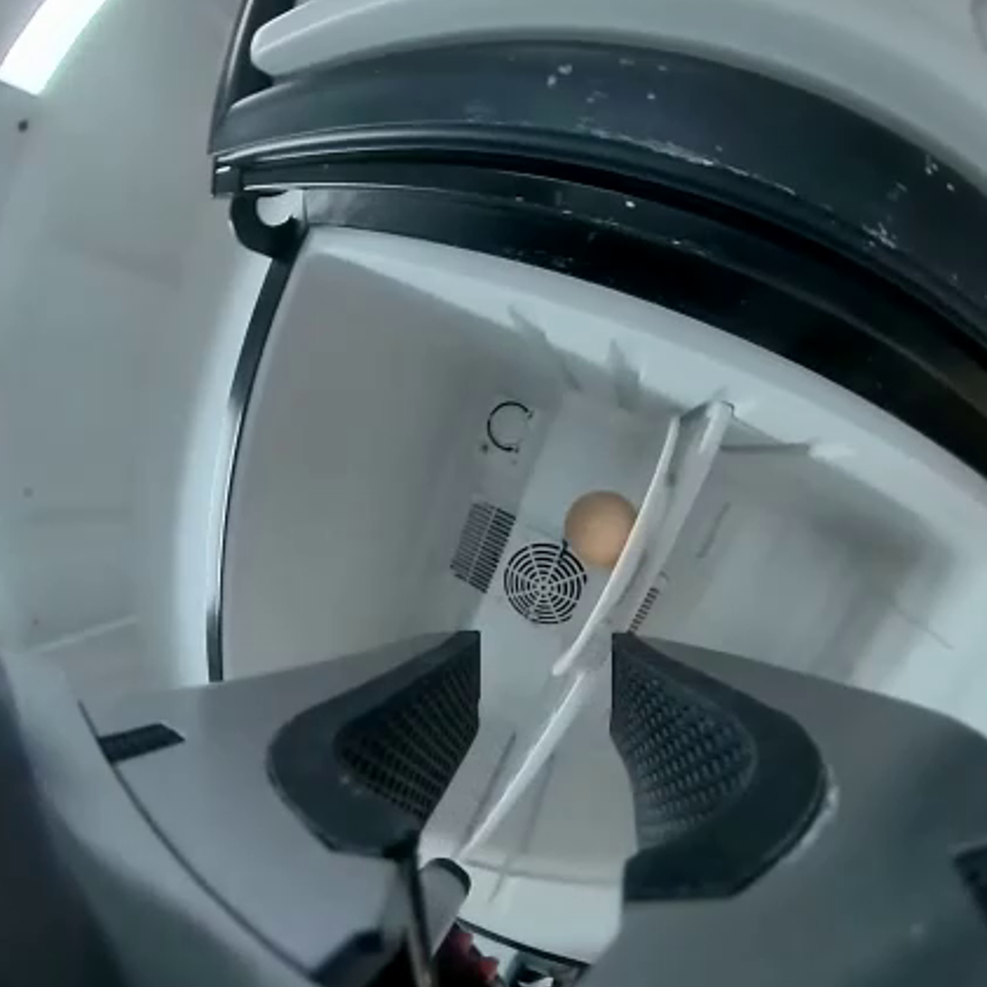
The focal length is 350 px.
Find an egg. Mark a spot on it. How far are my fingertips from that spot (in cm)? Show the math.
Where the fingertips would meet: pixel (514, 633), depth ≈ 10.7 cm
Egg: pixel (596, 526), depth ≈ 17.7 cm
Ahead = object depth − fingertip depth = 17.7 − 10.7 = 7.0 cm
Right of the fingertips ≈ 3.7 cm
Down from the fingertips ≈ -2.3 cm
Total distance = √(ahead² + right² + down²) = √(7.0² + 3.7² + (-2.3)²) = 8.2 cm
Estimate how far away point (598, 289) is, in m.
0.101
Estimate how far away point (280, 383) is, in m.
0.154
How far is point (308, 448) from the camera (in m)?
0.187
